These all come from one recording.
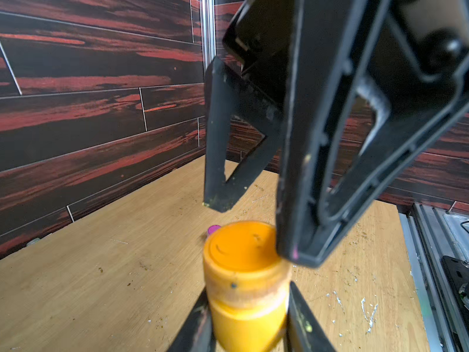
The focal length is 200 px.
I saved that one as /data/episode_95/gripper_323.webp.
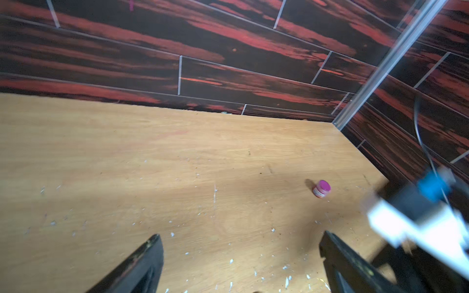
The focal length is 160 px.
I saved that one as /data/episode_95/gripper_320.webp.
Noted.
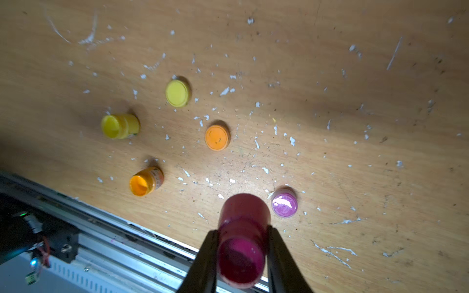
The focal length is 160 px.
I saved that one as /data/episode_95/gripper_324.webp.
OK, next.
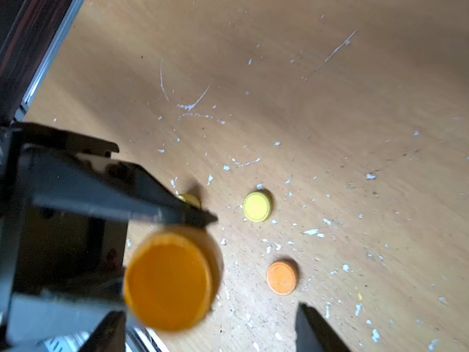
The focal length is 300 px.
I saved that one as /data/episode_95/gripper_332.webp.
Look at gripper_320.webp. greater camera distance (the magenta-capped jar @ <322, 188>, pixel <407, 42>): pixel <407, 42>
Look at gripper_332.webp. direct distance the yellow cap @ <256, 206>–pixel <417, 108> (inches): 7
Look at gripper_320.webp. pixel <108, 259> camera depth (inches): 9
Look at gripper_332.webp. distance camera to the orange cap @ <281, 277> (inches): 13
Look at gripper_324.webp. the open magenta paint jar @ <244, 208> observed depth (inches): 4
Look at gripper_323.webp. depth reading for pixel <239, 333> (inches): 3
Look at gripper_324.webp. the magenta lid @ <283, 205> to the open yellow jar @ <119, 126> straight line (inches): 9
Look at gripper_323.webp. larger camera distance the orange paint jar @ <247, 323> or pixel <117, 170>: pixel <117, 170>
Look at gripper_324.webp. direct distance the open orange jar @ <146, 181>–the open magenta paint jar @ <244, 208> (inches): 7
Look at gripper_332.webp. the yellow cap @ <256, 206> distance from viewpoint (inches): 14
